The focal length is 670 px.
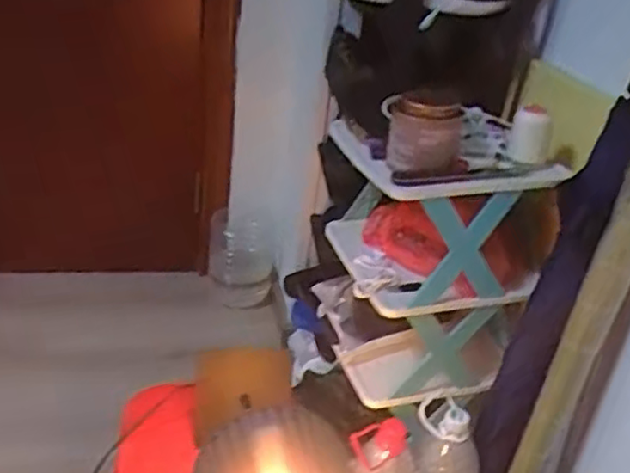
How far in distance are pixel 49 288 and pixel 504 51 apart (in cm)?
106.6

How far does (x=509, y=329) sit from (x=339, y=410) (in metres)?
0.355

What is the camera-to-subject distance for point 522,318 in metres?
0.927

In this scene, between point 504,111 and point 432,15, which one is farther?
point 504,111

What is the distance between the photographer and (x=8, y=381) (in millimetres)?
1197

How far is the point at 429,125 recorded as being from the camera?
81.0 centimetres

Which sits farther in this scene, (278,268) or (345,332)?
(278,268)

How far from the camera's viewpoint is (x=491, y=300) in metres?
0.890

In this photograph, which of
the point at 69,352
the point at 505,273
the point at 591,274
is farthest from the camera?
the point at 69,352

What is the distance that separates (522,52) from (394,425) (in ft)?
1.908

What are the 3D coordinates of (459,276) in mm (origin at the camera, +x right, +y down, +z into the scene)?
(190, 53, 877)

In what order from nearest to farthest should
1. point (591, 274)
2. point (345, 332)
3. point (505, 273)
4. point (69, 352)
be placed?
point (591, 274)
point (505, 273)
point (345, 332)
point (69, 352)

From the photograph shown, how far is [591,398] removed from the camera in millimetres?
870

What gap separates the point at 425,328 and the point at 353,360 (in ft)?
0.392

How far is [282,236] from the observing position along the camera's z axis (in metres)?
1.418

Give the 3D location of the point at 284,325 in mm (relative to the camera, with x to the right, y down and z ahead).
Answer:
(-65, 192, 1439)

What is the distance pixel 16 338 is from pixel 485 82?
1.051m

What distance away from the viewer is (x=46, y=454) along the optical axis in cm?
106.8

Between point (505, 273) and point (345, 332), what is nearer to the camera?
point (505, 273)

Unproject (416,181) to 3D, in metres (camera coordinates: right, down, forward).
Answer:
(0.123, -0.066, 0.811)

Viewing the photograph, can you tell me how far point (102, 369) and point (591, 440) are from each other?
3.240 ft

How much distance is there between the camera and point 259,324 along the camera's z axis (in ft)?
4.770

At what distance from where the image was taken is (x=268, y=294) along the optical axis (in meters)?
1.536
